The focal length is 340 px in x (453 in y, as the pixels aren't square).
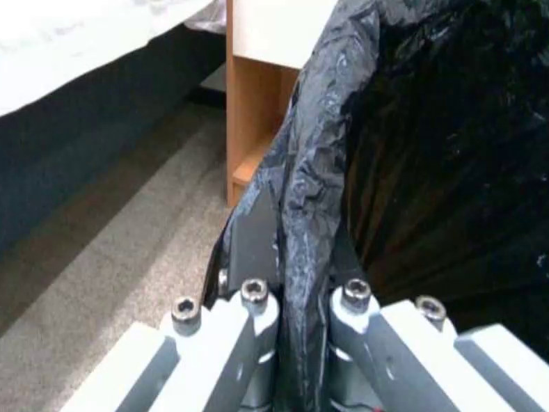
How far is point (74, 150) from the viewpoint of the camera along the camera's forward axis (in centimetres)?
47.8

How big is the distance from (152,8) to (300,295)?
0.479 m

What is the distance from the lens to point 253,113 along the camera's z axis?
81.8 centimetres

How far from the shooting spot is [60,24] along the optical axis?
357 millimetres

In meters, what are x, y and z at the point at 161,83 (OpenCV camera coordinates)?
(-0.221, -0.180, 0.649)

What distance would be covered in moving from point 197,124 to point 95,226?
45.1 cm

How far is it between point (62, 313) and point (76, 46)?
38.1cm

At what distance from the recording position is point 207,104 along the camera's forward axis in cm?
119.6

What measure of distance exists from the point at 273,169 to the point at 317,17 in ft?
1.672

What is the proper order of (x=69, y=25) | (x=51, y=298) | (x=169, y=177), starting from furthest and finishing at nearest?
(x=169, y=177) > (x=51, y=298) > (x=69, y=25)

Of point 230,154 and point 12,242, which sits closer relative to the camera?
point 12,242

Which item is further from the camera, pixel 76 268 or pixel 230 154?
pixel 230 154

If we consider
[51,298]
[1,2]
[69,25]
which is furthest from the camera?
[51,298]

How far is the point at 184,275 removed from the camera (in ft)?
2.191

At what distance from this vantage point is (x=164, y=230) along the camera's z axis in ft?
2.462

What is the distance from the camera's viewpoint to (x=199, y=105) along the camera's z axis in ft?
3.886

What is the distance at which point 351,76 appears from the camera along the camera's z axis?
0.382 feet

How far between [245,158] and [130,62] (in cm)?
34.1

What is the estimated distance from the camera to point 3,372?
19.75 inches

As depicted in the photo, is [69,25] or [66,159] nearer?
[69,25]

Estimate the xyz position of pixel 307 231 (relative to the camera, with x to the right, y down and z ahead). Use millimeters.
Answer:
(10, 6, 102)

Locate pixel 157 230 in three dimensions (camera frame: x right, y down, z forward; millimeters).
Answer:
(-265, 42, 748)

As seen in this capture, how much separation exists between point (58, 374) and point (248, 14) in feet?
1.834
